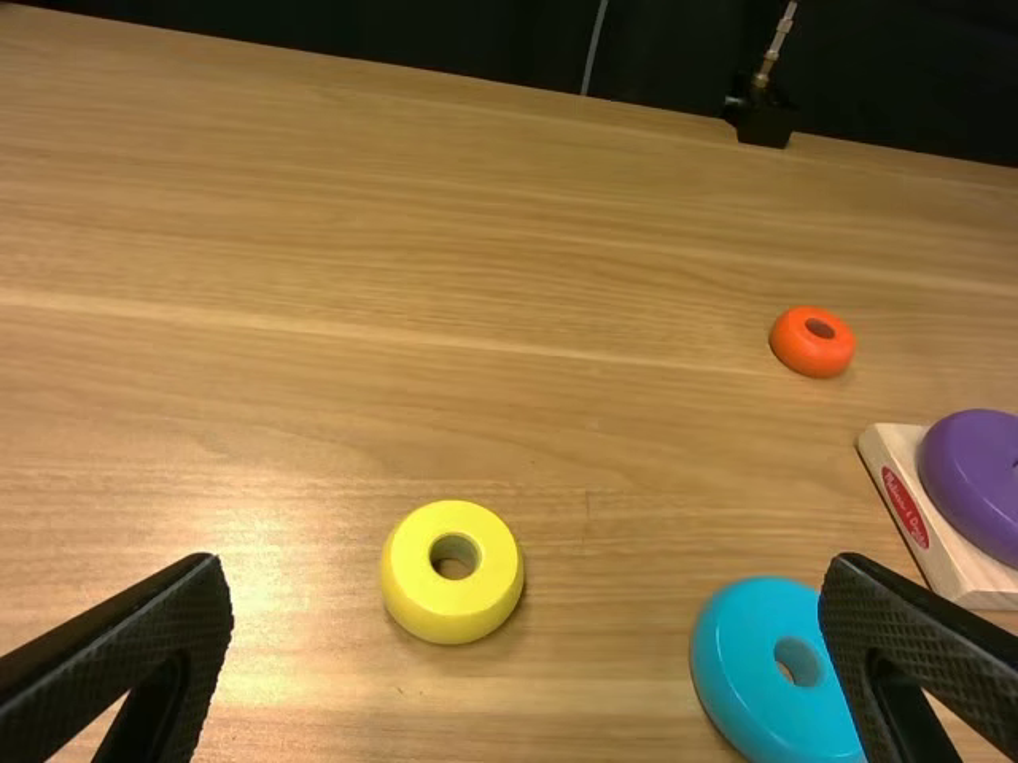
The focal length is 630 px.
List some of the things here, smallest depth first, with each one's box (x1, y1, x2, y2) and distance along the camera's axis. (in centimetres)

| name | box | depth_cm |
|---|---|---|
| yellow ring | [380, 501, 525, 644] | 19.1 |
| blue ring | [690, 577, 864, 763] | 19.4 |
| wooden base | [857, 423, 1018, 610] | 23.9 |
| purple ring | [918, 409, 1018, 567] | 24.9 |
| orange ring | [770, 307, 856, 378] | 32.6 |
| black clamp | [722, 0, 798, 148] | 54.0 |

